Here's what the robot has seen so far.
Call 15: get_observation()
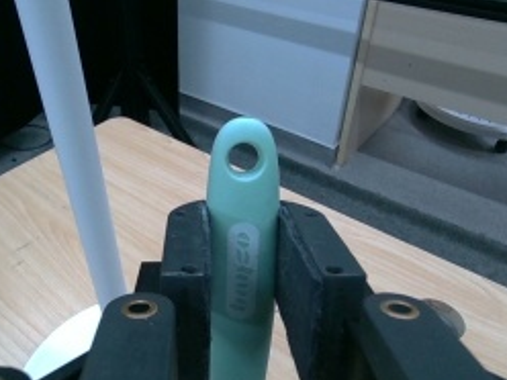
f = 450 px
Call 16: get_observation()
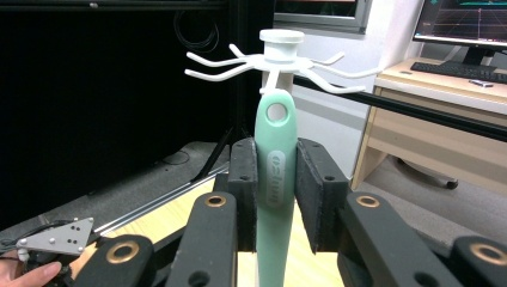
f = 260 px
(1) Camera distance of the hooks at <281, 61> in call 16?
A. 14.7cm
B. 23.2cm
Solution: A. 14.7cm
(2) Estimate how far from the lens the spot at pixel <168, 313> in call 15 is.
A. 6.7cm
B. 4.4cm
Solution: A. 6.7cm
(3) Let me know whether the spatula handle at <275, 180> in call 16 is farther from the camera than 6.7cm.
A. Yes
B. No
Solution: A. Yes
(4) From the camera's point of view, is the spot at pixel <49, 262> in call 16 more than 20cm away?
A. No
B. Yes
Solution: B. Yes
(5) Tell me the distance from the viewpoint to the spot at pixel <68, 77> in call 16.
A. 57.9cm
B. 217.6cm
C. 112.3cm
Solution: C. 112.3cm
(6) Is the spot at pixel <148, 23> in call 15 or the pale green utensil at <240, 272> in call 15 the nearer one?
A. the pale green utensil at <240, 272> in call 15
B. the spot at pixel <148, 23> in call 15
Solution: A. the pale green utensil at <240, 272> in call 15
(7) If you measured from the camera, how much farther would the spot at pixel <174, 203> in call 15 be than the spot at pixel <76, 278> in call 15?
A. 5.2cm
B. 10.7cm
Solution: B. 10.7cm
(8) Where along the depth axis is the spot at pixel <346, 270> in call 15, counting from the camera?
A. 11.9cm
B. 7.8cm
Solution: B. 7.8cm
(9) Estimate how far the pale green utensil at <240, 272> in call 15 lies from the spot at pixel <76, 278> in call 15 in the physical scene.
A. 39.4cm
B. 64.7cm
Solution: A. 39.4cm
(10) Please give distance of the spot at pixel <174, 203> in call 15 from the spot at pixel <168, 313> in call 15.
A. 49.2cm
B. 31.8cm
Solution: A. 49.2cm
